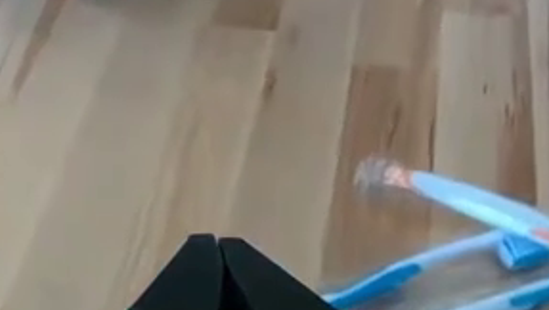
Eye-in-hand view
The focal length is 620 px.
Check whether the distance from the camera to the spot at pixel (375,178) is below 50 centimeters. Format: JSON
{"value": true}
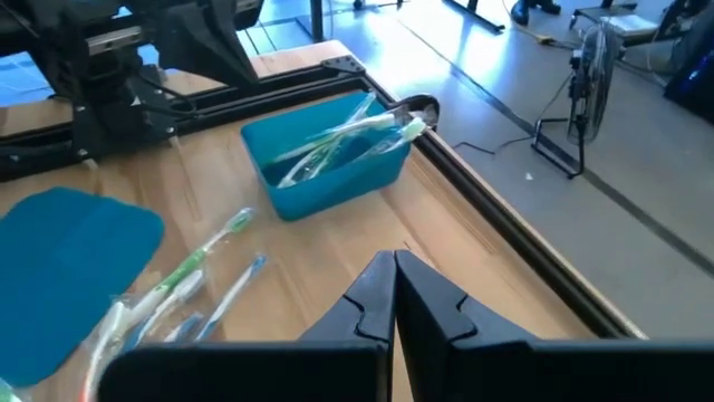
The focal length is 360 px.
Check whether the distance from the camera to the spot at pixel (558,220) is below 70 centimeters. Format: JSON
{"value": false}
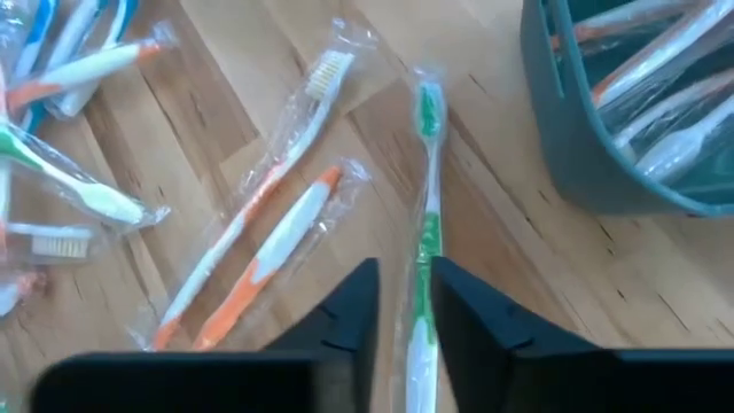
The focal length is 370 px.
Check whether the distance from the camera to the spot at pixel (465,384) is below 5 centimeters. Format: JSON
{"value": false}
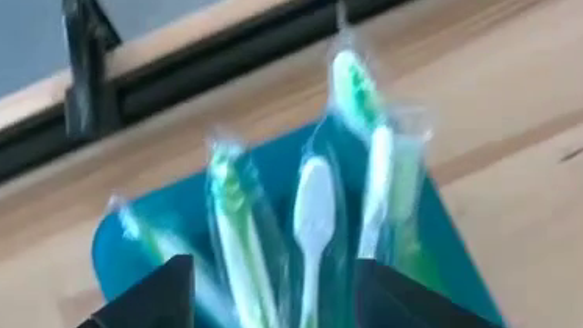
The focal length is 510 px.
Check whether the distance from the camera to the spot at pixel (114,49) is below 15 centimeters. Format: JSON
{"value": false}
